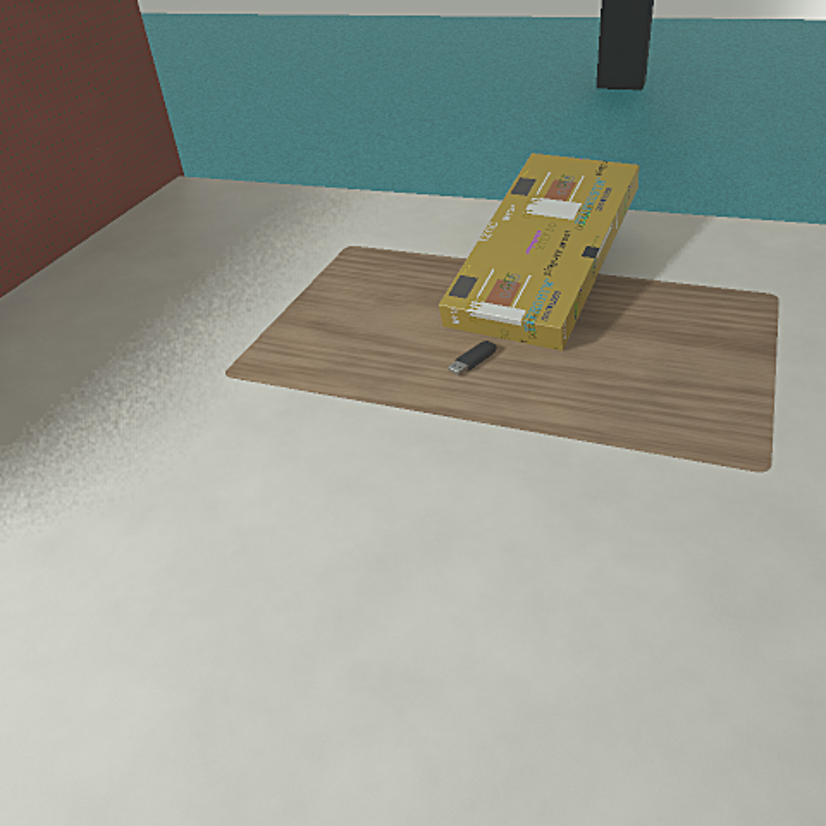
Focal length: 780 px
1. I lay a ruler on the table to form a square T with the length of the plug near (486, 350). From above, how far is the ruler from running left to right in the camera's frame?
approx. 48 deg
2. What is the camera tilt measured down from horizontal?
approx. 38 deg
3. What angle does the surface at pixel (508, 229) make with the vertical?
approx. 77 deg
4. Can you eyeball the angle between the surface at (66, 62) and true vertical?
approx. 0 deg
